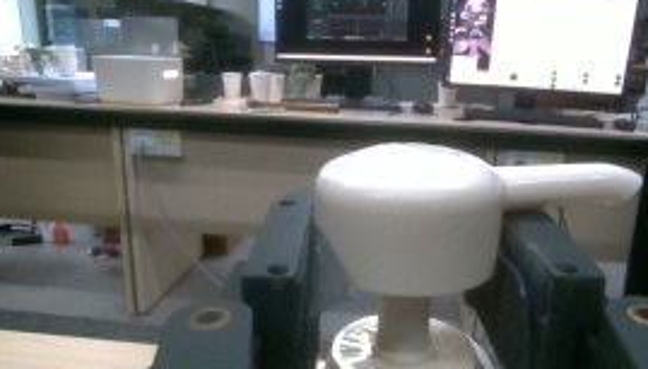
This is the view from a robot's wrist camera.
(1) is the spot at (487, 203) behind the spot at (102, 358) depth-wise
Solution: No.
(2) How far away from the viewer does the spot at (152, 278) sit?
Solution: 1.9 m.
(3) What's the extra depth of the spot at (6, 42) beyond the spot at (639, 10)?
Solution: 3.5 m.
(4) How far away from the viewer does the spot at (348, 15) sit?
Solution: 1.9 m.
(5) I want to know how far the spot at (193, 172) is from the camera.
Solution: 1.7 m.
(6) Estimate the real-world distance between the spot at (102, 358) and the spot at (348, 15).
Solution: 1.6 m.
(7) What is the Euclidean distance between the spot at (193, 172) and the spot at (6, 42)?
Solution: 4.4 m.
